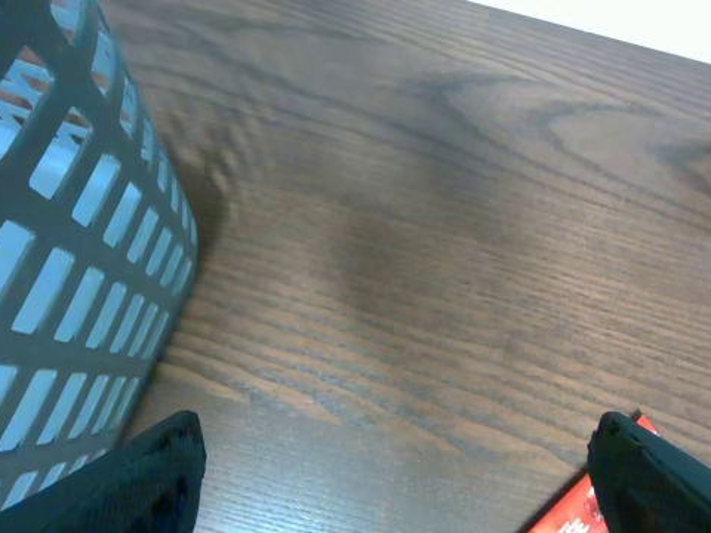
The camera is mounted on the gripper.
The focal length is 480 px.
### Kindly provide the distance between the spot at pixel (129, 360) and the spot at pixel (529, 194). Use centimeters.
27.8

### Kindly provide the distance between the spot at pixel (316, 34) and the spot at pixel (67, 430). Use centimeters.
32.4

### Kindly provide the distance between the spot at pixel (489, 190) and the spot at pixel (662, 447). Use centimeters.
29.3

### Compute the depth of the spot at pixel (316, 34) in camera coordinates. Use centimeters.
38.7

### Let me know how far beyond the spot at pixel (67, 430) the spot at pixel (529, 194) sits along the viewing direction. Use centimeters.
15.1

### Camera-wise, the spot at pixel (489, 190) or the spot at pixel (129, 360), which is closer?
spot at pixel (129, 360)

